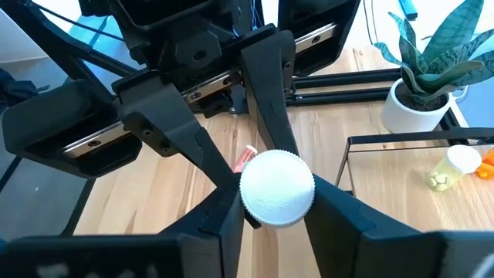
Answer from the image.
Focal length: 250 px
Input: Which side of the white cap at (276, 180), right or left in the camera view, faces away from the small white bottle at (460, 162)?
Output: left
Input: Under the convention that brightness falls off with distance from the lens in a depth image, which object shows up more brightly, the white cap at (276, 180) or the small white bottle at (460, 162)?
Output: the white cap
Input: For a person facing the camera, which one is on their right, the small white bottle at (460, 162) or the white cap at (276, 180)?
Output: the white cap
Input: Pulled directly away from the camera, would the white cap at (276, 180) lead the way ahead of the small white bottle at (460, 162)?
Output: no
